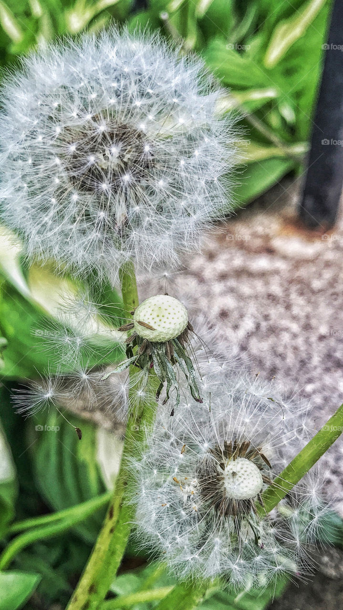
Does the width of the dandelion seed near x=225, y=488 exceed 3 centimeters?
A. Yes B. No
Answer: A
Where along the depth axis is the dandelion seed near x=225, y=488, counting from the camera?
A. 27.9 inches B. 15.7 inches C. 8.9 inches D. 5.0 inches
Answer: D
